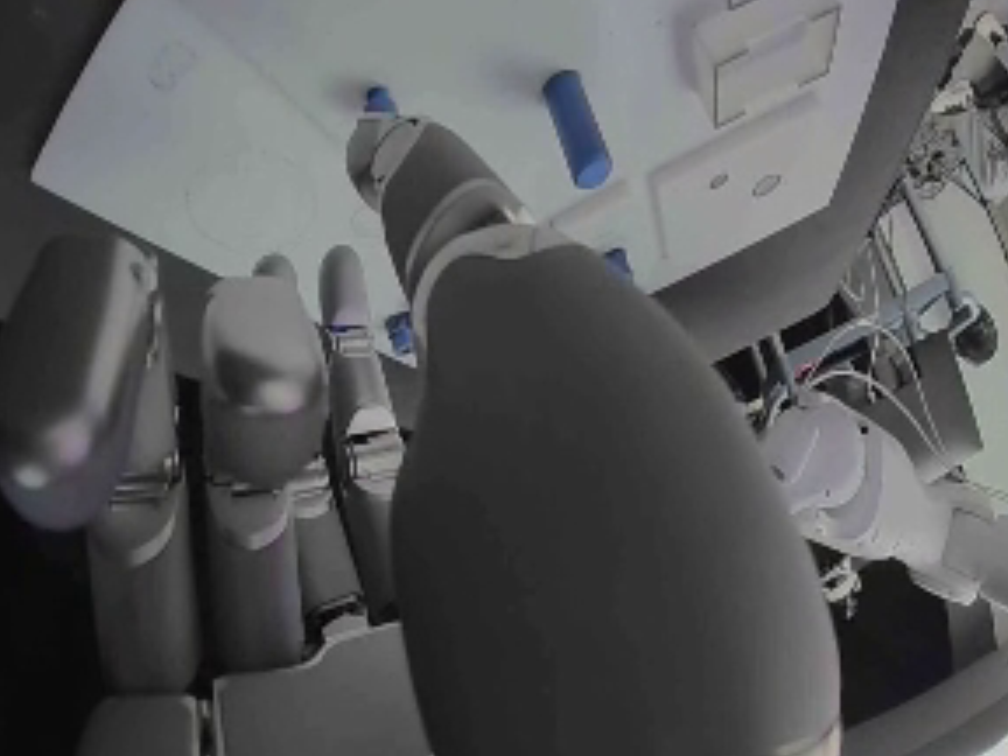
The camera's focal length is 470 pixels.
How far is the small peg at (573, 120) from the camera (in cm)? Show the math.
Physical span ≈ 4.0 cm
Edges: (556, 72), (598, 187)
Span in pixels = √((598 - 556)² + (187 - 72)²) = 122 px
Distance from the camera = focal length · physical span / span in pixels = 470 · 4.0 / 122 = 15.4 cm
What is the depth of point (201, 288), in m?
0.246
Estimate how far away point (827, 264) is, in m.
0.459
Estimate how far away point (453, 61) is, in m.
0.153
